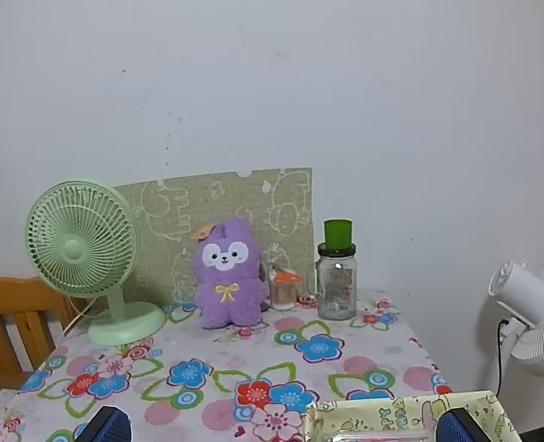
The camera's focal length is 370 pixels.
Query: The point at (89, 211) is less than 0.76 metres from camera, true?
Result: yep
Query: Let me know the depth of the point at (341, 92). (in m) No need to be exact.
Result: I'd say 0.75 metres.
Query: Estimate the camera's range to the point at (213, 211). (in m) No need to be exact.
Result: Close to 0.79 metres.
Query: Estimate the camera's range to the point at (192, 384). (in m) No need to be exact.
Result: 0.51 metres, roughly.
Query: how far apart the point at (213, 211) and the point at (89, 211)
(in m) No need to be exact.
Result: Approximately 0.29 metres.
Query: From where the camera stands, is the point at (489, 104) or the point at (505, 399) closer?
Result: The point at (489, 104) is nearer.
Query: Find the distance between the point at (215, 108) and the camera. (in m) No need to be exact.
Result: Around 0.75 metres.
